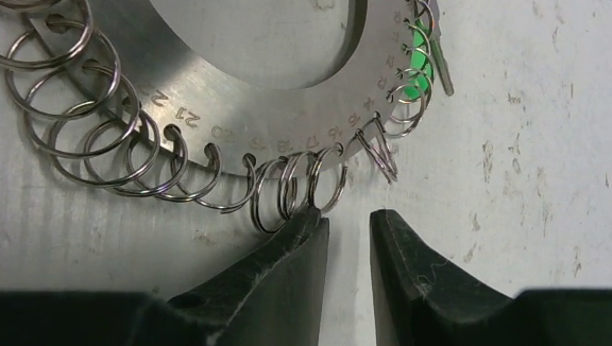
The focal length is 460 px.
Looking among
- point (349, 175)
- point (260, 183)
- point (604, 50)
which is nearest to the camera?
point (260, 183)

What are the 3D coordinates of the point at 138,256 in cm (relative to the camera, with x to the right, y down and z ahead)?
(-4.1, 2.1, 11.9)

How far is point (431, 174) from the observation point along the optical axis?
0.651 ft

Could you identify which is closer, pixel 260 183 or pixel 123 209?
pixel 123 209

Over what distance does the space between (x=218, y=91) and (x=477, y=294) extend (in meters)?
0.090

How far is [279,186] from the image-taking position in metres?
0.144

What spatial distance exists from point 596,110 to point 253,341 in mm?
378

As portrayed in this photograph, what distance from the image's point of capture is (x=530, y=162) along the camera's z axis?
0.857ft

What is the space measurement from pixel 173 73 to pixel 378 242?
73mm

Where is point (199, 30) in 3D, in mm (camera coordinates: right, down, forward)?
(-30, -40, 133)

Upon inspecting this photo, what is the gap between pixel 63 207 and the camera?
11.0 centimetres

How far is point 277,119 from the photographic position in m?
0.144

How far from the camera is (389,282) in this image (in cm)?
10.7

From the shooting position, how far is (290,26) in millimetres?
154

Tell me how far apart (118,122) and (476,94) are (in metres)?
0.174

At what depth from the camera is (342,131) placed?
158mm

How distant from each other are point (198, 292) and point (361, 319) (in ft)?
0.317

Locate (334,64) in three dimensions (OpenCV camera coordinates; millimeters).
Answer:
(10, -39, 165)

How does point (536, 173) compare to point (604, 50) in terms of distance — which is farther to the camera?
point (604, 50)

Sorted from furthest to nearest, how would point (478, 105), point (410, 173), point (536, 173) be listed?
point (536, 173) → point (478, 105) → point (410, 173)

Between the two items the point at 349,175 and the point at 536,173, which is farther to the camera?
the point at 536,173

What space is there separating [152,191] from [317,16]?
0.275ft

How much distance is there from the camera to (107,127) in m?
0.116
